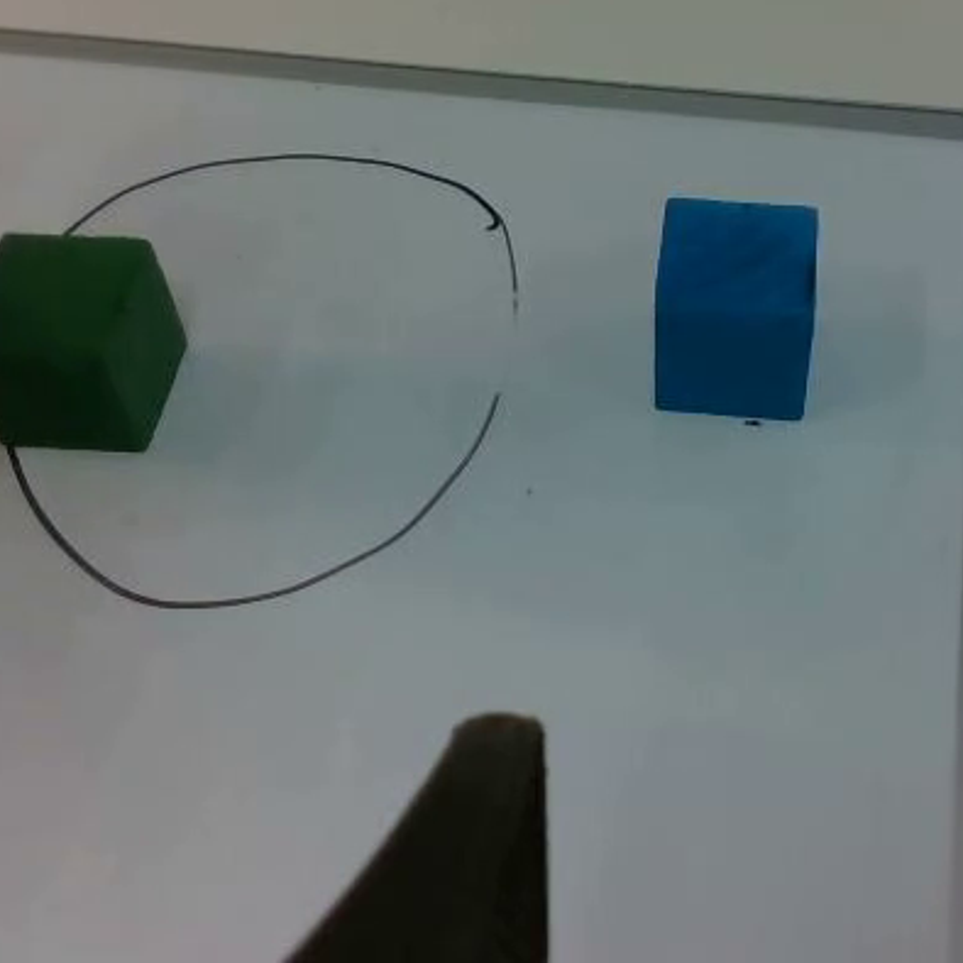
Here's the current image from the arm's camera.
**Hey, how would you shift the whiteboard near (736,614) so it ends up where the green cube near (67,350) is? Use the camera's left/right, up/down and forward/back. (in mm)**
left by 197 mm, then up by 77 mm, then forward by 11 mm

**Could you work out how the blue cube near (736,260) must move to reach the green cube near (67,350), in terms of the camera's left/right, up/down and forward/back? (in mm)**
left by 199 mm, then down by 28 mm, then back by 12 mm

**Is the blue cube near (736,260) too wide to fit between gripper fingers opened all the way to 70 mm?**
no

